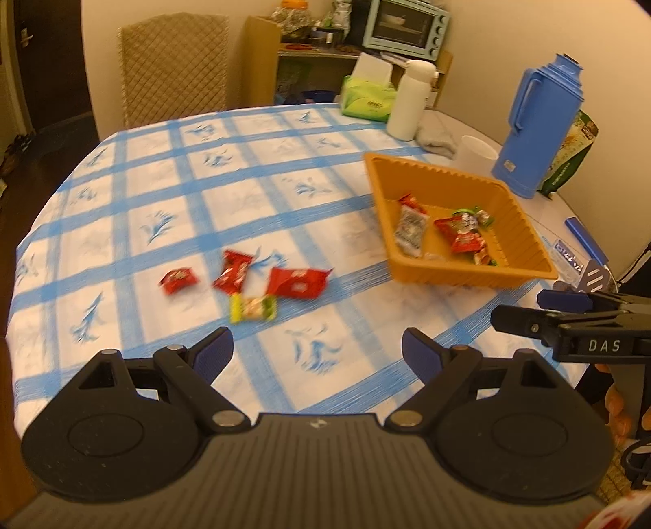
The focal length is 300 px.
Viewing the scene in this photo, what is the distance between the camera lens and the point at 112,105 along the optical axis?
1.009 m

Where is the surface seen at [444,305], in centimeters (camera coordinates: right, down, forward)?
(15.7, 6.0, 35.1)

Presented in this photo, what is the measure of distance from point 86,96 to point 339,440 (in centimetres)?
317.7

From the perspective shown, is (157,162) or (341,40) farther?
(341,40)

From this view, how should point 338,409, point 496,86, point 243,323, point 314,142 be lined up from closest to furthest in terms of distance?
point 338,409
point 243,323
point 314,142
point 496,86

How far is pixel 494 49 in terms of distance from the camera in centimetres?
93.4

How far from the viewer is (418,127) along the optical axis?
0.640 metres

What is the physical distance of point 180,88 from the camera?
0.970m

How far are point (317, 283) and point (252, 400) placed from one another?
5.30 inches

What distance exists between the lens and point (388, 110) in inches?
25.43

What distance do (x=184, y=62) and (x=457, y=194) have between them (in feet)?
3.535

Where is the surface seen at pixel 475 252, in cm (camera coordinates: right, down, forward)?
(23.0, -0.8, 40.2)

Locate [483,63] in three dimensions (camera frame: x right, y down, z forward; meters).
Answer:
(0.759, -0.891, 1.027)

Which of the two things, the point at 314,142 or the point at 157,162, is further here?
the point at 314,142

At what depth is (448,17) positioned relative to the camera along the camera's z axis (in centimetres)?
101.7

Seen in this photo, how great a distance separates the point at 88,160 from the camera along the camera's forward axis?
0.435 m

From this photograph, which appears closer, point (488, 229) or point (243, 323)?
point (243, 323)

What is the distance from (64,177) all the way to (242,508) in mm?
2286

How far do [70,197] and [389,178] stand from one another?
20.63 inches

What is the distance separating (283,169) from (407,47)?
3.839 ft

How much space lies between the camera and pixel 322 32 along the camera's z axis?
3.201 feet

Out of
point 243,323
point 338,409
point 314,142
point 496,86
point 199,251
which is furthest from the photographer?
point 496,86

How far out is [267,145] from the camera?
52.3cm
